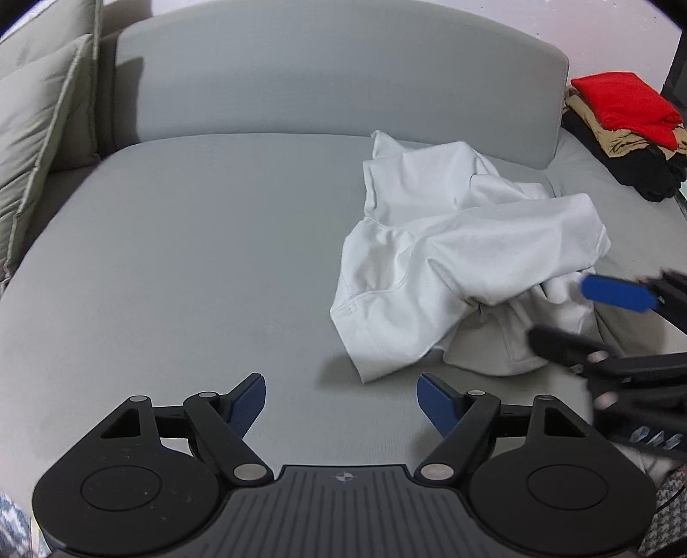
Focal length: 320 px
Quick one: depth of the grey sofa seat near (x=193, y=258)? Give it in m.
0.275 m.
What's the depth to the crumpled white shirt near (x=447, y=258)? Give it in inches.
8.9 in.
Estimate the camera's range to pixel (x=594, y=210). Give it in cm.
21.6 cm.
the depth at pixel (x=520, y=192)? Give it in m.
0.281 m.
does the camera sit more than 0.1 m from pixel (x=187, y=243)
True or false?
True.
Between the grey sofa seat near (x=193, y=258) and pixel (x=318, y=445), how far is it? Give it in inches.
7.9 in.
